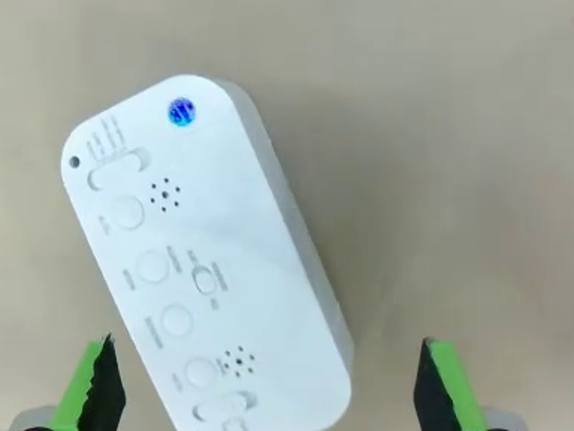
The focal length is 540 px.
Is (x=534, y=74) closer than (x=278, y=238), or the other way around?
(x=278, y=238)

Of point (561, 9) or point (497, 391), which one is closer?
point (561, 9)

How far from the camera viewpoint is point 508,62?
0.204 meters

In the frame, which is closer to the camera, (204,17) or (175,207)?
(175,207)

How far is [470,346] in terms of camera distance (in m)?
0.223

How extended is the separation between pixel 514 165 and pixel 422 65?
56 millimetres

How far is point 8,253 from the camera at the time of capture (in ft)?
0.784

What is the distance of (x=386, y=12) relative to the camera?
0.206m

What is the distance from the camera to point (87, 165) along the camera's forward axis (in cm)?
17.8

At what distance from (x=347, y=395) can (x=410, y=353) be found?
0.182ft

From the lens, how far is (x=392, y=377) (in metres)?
0.228

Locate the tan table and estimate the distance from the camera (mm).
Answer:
(477, 124), 209 mm

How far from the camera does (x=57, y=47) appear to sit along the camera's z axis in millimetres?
221

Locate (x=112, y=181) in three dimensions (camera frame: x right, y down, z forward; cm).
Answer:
(-5.9, -1.1, 17.8)

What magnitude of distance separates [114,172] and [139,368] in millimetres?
107

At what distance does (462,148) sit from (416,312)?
70 mm

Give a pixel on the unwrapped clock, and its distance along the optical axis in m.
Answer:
(205, 265), 0.179 m

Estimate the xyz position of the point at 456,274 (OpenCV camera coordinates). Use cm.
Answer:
(7.1, 2.5, 21.9)

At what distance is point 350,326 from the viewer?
227mm
